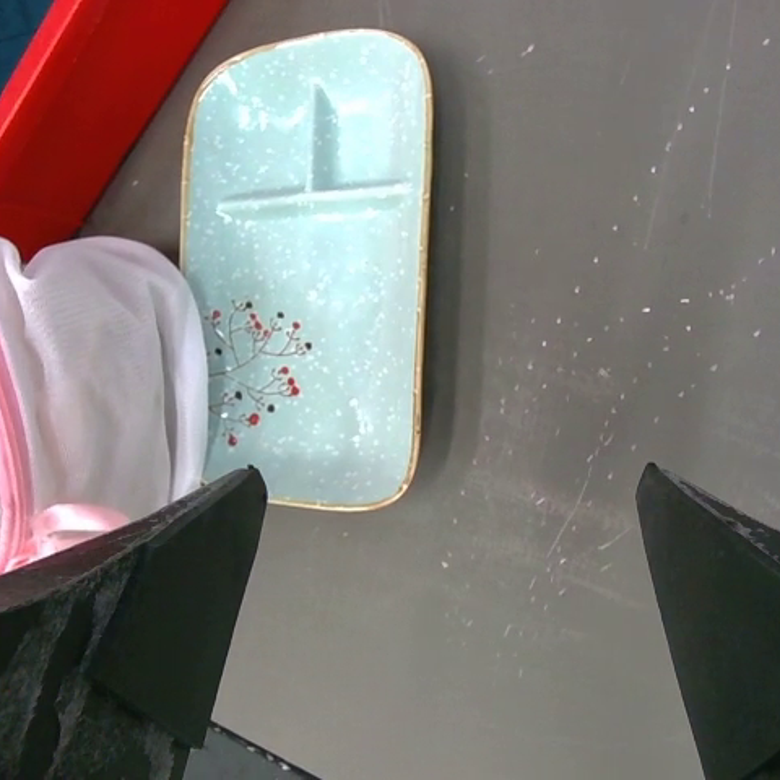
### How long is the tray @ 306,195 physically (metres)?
approximately 0.218 m

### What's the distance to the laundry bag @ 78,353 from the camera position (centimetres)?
approximately 26.5 cm

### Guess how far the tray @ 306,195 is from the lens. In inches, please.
approximately 12.1 in

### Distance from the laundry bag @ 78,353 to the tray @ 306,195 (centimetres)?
approximately 12.4 cm

